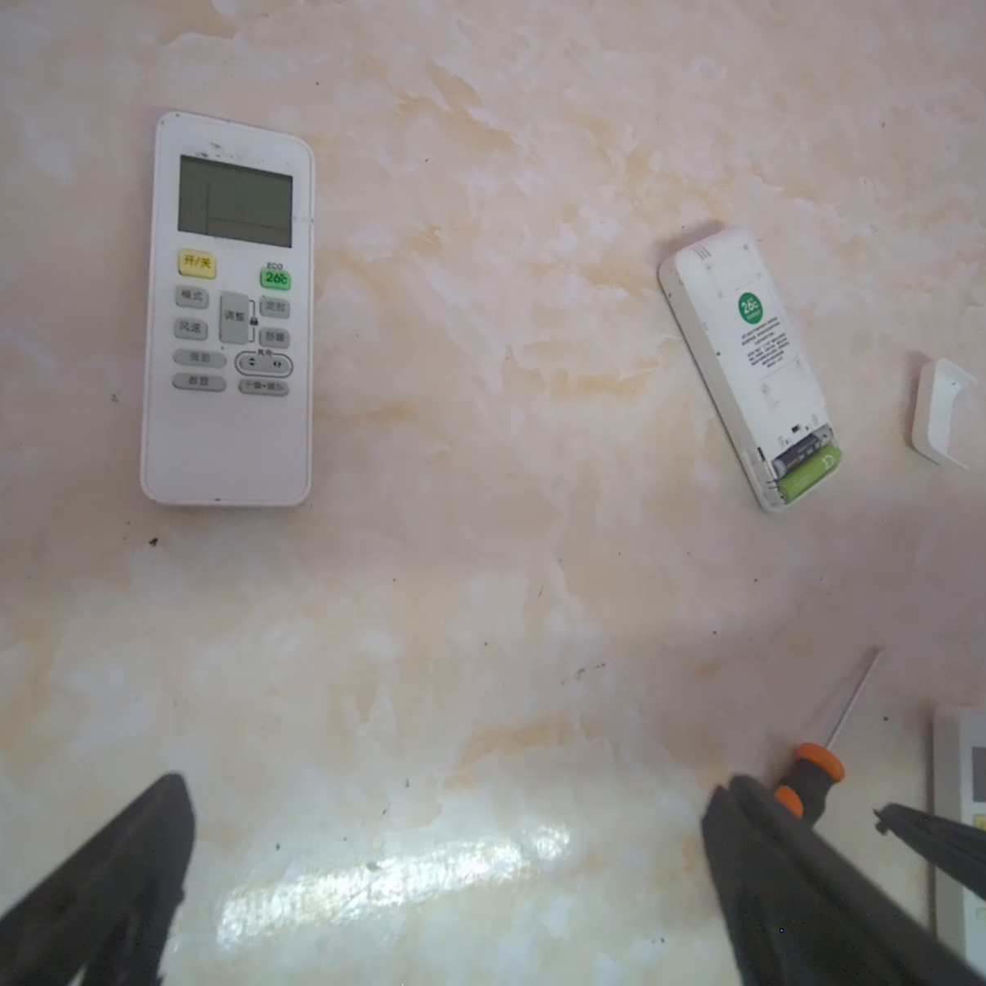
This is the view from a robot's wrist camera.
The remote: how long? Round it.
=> around 13 cm
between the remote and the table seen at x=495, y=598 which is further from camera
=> the remote
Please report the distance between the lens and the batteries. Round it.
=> around 27 cm
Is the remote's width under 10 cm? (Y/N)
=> Y
